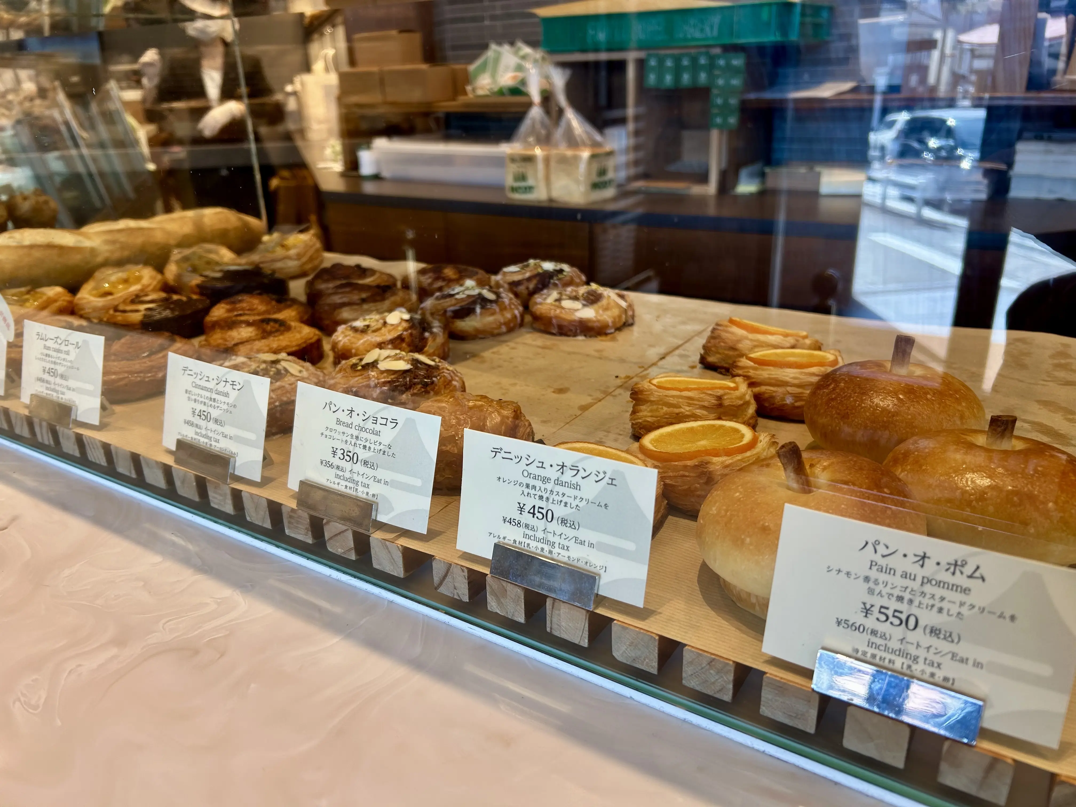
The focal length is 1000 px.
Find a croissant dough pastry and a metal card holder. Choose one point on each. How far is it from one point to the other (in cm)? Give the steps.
Croissant dough pastry: at (706, 473), depth ≈ 52.1 cm
Metal card holder: at (897, 697), depth ≈ 36.6 cm
Difference in the image plane ≈ 8.4 cm
Depth difference = 52.1 − 36.6 = 15.5 cm
Total distance = √(difference in the image plane² + depth difference²) = √(8.4² + 15.5²) = 17.6 cm
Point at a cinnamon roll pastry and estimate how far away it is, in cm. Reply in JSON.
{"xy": [396, 378], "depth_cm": 64.5}
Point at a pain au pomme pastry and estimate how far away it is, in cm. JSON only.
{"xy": [766, 498], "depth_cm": 42.6}
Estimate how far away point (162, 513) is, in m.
0.602
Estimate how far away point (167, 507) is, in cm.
60.6
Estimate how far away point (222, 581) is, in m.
0.534
